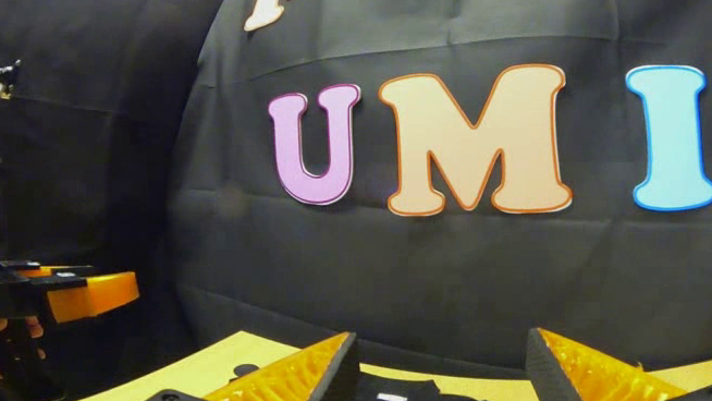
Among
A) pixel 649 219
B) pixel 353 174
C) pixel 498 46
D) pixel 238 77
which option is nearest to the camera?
pixel 649 219

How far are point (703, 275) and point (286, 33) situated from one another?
45.72 inches

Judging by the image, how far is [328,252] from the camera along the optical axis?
31.78 inches

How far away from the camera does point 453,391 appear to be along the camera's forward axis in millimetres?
521

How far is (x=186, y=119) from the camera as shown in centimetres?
106.5

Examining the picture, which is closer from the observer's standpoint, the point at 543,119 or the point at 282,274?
the point at 543,119

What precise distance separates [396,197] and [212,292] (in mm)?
705

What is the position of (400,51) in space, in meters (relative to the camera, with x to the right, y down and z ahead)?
(0.082, -0.367, 0.718)

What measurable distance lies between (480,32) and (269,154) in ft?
1.938

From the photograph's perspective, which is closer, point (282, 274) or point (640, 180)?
point (640, 180)

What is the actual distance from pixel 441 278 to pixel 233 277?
0.611m

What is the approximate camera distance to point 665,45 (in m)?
0.432

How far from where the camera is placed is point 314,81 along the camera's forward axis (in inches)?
32.59

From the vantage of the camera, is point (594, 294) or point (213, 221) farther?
point (213, 221)

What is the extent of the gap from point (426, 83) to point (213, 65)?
28.75 inches

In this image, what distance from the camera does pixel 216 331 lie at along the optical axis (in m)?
1.042

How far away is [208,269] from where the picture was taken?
3.389ft

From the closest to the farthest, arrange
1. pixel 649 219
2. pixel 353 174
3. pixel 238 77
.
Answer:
pixel 649 219 < pixel 353 174 < pixel 238 77

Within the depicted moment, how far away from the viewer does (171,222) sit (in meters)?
1.093

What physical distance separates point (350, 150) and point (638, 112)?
1.940 ft

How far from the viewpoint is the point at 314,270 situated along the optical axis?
82.9 cm

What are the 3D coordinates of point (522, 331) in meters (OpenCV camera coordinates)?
(0.306, 0.288, 0.590)

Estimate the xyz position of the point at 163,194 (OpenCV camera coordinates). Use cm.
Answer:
(-63.5, -2.4, 104.9)
